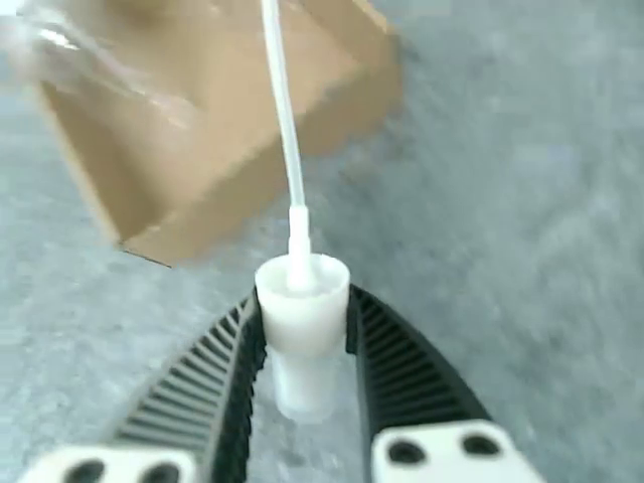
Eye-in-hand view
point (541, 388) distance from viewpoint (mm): 194
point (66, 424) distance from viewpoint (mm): 268
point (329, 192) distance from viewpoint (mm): 246
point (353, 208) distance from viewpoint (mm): 238
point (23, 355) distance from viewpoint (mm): 293
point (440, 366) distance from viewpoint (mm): 97
